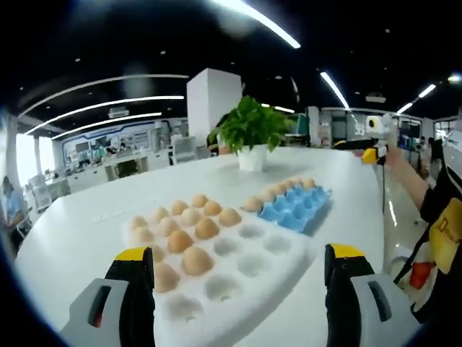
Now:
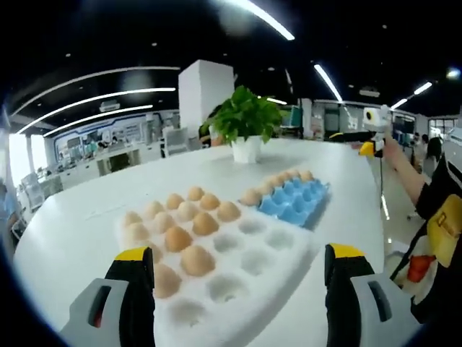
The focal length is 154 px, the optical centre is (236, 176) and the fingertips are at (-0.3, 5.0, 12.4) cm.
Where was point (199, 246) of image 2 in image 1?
[200, 248]
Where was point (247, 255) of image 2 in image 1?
[245, 258]
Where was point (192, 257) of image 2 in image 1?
[192, 258]
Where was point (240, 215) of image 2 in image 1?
[240, 221]
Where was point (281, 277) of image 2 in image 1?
[276, 280]
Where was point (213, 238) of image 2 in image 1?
[213, 241]
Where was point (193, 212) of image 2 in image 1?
[196, 218]
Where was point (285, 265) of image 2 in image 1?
[281, 269]
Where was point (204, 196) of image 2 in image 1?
[208, 203]
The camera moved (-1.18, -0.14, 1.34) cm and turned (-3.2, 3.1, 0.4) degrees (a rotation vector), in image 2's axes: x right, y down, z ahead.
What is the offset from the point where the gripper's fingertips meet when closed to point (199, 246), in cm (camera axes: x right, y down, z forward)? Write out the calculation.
Match in image 1: (200, 248)
Lens distortion: small
Without the rotation = (200, 248) rotated by (3.2, -3.1, -0.4) degrees = (193, 239)
Shift in y = 239 - 246 = -7 px, too small to triangulate
Depth by eye: about 17.2 cm
Right of the camera: about -4.5 cm
Down from the camera: about 8.7 cm
Offset = (right, down, depth) - fingertips = (-4.5, 8.7, 17.2) - (-0.3, 5.0, 12.4) = (-4.2, 3.7, 4.8) cm
Would closing now pinch that exact spot? no
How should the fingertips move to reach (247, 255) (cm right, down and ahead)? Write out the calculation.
Match in image 1: (245, 258)
Lens distortion: small
Without the rotation = (245, 258) rotated by (3.2, -3.1, -0.4) degrees = (237, 247)
Shift in x = 237 - 247 = -10 px
Pixels from centre = 237 - 236 = 1 px
Depth = (focal length * move right - pixels from centre * move ahead) / shift = (154 * (-1.18) - 1 * 1.34) / (-10) = (-181.72 - 1.34) / (-10) = -183.06 / (-10) = 18.3 cm
Right of the camera: about 1.6 cm
Down from the camera: about 10.4 cm
Offset = (right, down, depth) - fingertips = (1.6, 10.4, 18.3) - (-0.3, 5.0, 12.4) = (1.9, 5.4, 5.9) cm
Would closing now pinch that exact spot? no
